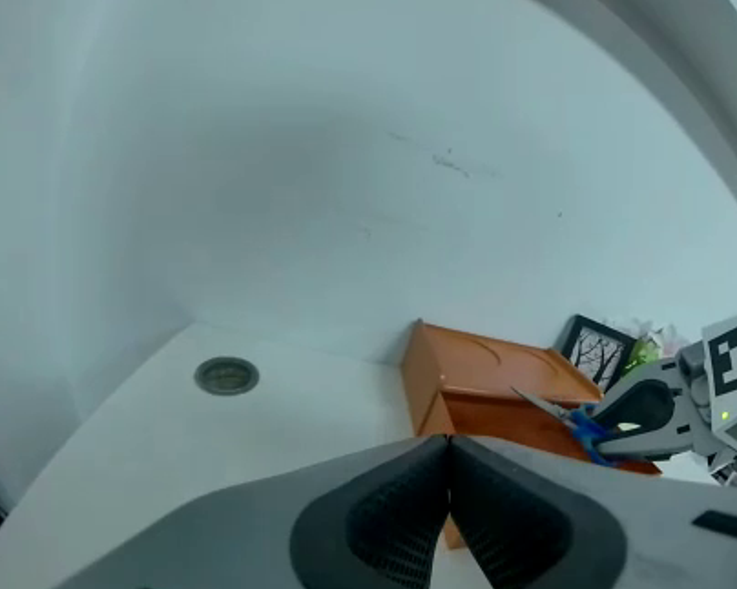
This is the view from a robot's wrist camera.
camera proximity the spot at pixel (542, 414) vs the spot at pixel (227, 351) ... the spot at pixel (542, 414)
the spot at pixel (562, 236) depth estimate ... 34.0 centimeters
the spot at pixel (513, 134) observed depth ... 30.4 centimeters
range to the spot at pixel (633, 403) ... 18.0 centimeters
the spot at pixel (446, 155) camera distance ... 31.7 centimeters
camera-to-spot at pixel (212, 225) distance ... 34.7 centimeters
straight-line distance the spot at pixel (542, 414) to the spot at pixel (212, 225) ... 48.2 centimeters
